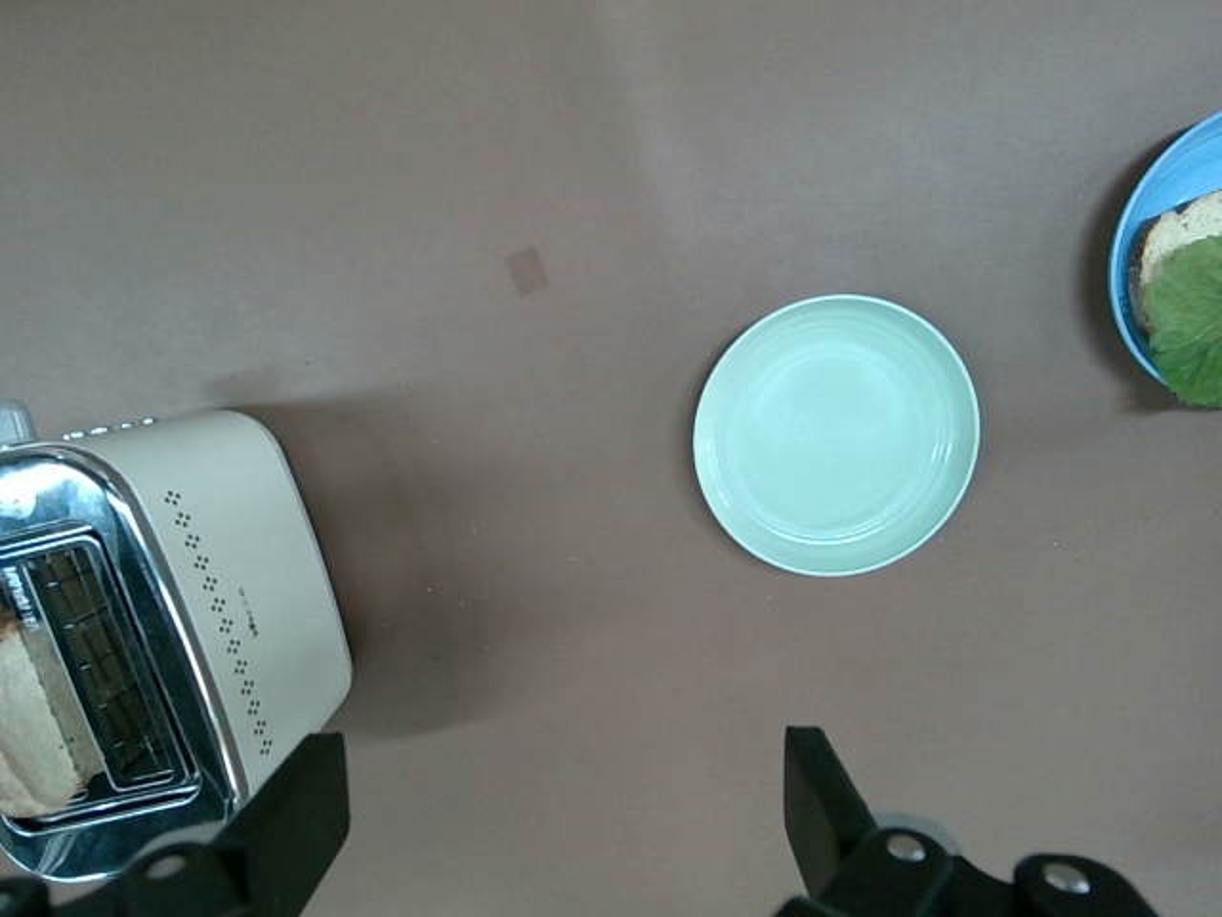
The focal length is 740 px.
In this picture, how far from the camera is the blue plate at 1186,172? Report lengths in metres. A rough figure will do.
0.49m from the camera.
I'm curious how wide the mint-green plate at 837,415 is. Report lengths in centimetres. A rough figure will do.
That'd be about 20cm.
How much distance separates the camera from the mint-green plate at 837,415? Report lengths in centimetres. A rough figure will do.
It's 53cm away.
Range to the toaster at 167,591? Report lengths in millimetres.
390mm, roughly.
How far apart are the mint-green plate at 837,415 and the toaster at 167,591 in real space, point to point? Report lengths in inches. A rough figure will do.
I'd say 17in.
